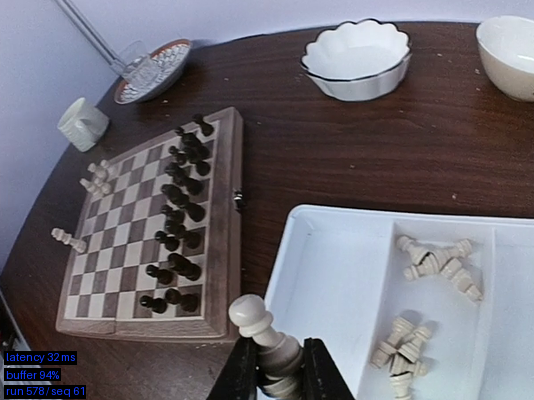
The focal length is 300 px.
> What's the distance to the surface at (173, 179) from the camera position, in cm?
35.3 cm
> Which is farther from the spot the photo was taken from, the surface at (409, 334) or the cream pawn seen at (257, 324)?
The surface at (409, 334)
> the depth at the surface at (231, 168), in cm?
33.1 cm
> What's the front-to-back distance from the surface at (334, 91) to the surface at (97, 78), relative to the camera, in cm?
44.0 cm
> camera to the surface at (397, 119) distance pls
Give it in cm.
30.1 cm
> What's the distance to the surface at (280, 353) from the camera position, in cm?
8.3 cm
